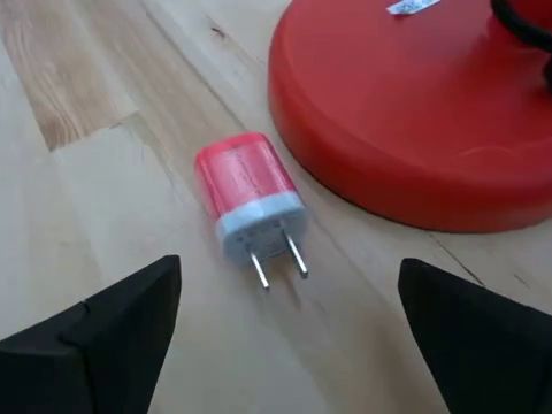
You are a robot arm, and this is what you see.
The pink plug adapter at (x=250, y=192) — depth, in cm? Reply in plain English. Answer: The range from the camera to the pink plug adapter at (x=250, y=192) is 11.4 cm.
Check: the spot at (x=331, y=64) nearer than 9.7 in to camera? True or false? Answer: True
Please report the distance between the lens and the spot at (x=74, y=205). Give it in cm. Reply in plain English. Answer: In camera coordinates, the spot at (x=74, y=205) has a depth of 14.9 cm.
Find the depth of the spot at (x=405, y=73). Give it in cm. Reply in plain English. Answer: The distance from the camera to the spot at (x=405, y=73) is 14.7 cm.
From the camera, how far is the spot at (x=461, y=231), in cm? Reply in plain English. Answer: Looking through the camera, the spot at (x=461, y=231) is about 13.9 cm away.
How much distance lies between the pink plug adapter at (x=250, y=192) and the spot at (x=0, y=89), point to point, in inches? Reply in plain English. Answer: Between the pink plug adapter at (x=250, y=192) and the spot at (x=0, y=89), the distance is 6.3 in.
